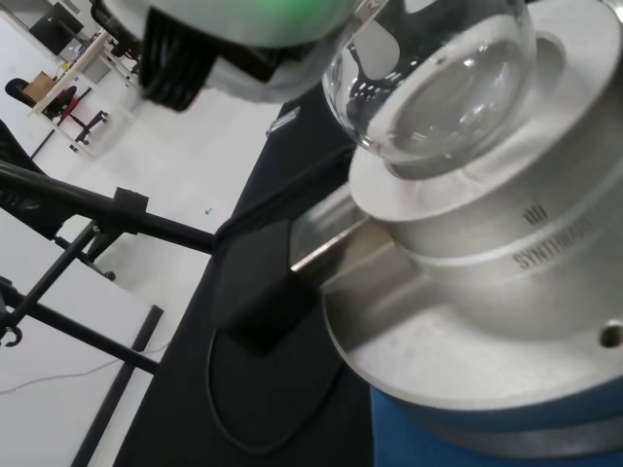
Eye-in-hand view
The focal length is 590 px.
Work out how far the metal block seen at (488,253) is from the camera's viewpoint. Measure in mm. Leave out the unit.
138
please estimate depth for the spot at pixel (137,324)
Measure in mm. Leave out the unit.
2152
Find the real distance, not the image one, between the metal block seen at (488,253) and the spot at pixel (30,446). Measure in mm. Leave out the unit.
1807
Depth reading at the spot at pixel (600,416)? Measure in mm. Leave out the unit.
125
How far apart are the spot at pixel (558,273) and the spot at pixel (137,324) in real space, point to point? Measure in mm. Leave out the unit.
2156
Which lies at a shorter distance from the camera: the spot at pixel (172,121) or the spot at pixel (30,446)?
spot at pixel (30,446)
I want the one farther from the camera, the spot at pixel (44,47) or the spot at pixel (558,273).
spot at pixel (44,47)
